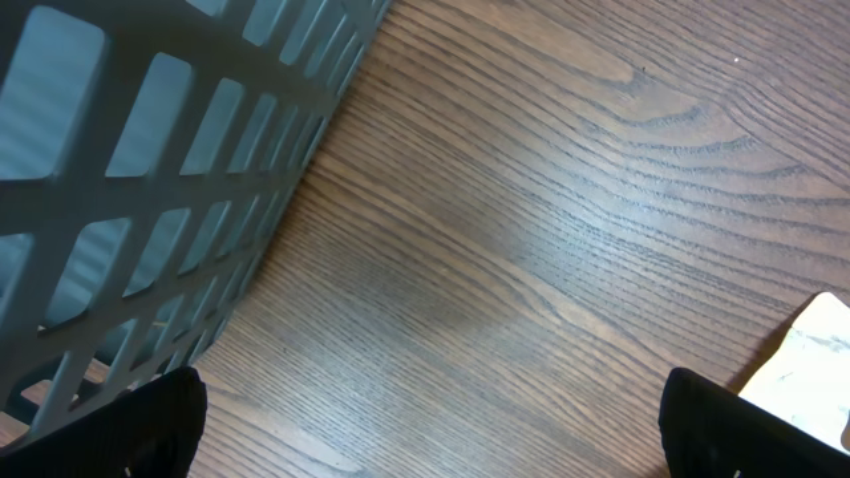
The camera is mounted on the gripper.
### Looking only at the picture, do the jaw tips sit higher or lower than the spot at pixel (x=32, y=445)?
In the picture, the jaw tips appear higher than the spot at pixel (x=32, y=445).

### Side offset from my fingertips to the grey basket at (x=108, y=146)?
It's 5.8 cm to the left.

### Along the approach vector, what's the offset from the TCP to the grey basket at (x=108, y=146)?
Roughly 0.8 cm.

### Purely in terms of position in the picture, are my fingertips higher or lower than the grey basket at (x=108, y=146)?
In the picture, the fingertips appear lower than the grey basket at (x=108, y=146).

